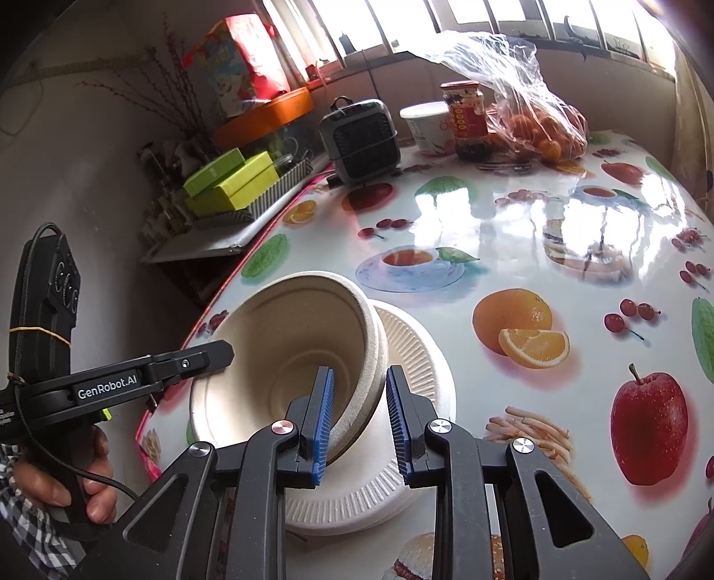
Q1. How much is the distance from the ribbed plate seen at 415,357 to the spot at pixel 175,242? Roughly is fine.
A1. About 901 mm.

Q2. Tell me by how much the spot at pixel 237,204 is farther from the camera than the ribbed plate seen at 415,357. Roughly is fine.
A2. About 356 mm.

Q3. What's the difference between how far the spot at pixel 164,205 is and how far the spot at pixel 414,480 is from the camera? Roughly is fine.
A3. About 682 mm.

